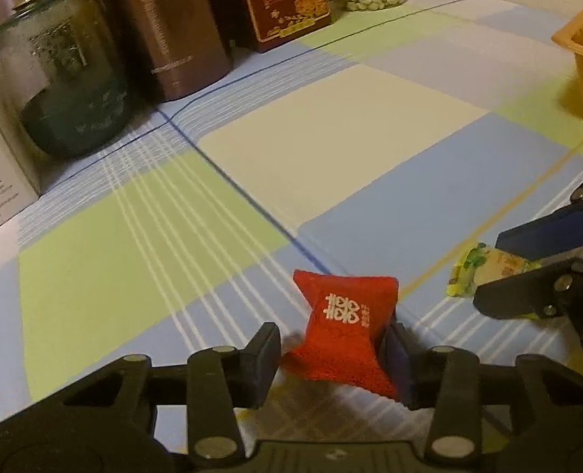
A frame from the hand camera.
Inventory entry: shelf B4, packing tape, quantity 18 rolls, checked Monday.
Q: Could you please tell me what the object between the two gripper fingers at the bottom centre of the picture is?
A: A red wrapped candy
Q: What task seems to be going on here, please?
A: The gripper seems to be picking up a small wrapped candy from the table.
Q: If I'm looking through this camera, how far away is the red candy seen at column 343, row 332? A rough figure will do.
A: ~139 mm.
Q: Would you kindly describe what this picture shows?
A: A black gripper reaches around a red wrapped item on a checked tablecloth in green, blue and white, with a small yellow-green item at the right and some containers at the back.
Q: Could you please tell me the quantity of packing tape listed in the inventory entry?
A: 18 rolls
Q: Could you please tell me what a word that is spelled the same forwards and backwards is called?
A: A palindrome
